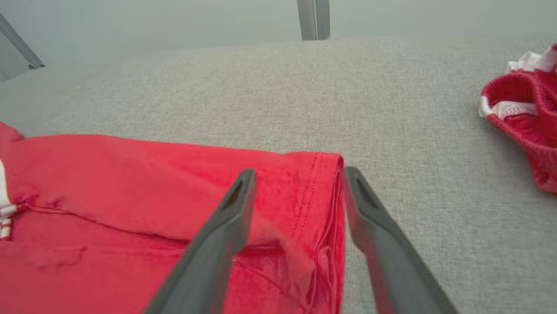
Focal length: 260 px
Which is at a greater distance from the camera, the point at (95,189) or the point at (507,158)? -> The point at (95,189), by depth.
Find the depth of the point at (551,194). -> The camera is 15 centimeters from the point at (551,194).
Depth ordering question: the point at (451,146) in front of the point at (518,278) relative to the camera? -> No
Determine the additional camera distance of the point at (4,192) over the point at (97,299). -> By about 6 centimeters.
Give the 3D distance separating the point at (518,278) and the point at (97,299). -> roughly 25 centimeters
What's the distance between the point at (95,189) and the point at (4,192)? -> I'd say 9 centimeters.
